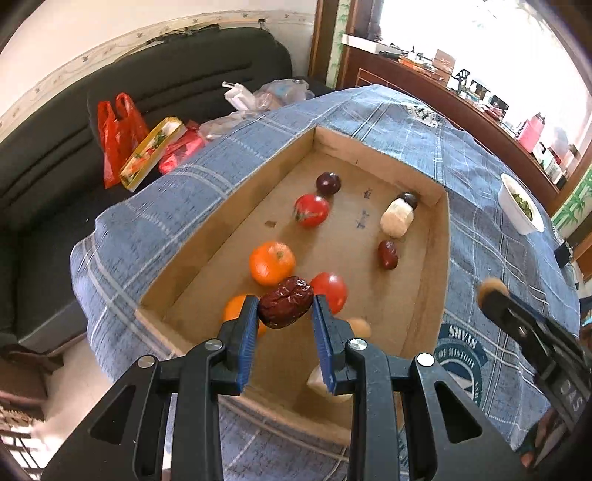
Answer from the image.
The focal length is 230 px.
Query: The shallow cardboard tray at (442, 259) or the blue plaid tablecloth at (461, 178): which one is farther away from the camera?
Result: the blue plaid tablecloth
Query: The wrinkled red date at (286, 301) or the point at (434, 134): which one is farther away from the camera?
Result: the point at (434, 134)
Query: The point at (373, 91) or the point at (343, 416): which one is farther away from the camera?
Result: the point at (373, 91)
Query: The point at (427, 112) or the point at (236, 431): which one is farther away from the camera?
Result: the point at (427, 112)
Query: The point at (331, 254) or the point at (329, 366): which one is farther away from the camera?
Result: the point at (331, 254)
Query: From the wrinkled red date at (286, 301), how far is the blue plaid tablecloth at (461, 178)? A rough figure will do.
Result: roughly 17 inches
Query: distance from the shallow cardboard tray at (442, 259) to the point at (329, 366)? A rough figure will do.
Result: roughly 8 inches
